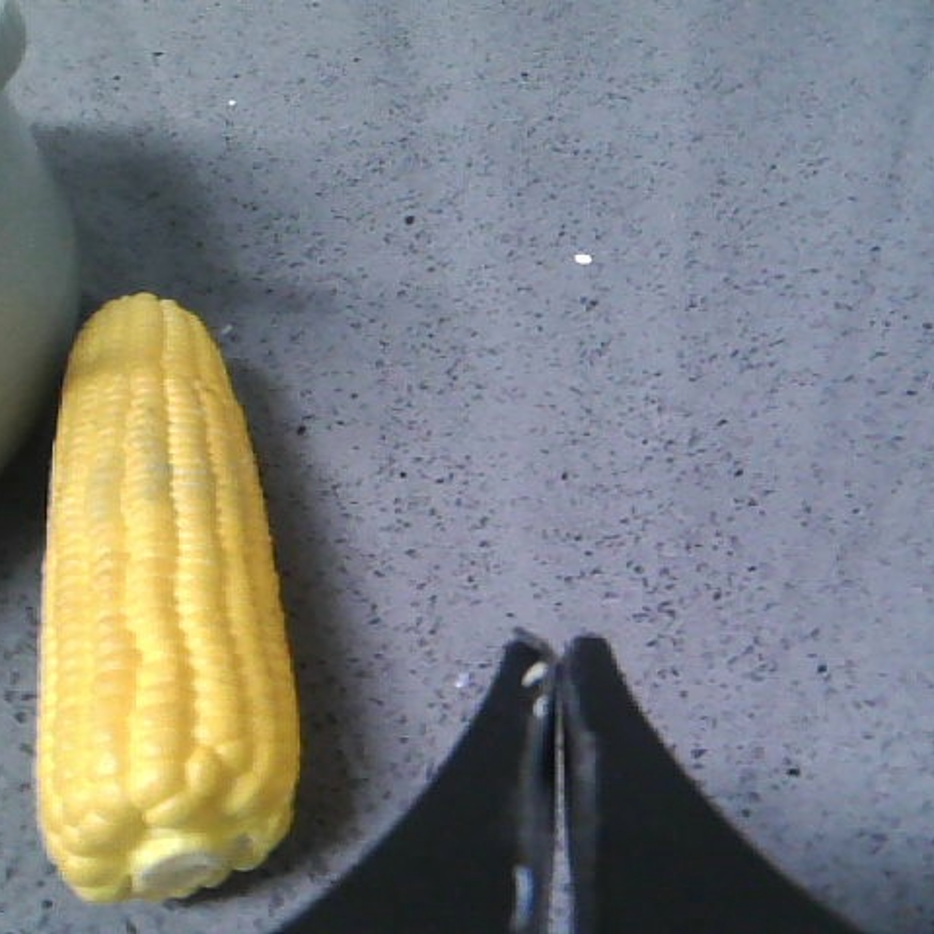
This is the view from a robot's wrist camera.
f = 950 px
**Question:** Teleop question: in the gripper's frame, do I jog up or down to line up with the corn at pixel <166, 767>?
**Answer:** Shift down.

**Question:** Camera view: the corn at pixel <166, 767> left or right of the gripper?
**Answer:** I'm going with left.

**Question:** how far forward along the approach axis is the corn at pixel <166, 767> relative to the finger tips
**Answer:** 3.9 cm from the fingertips.

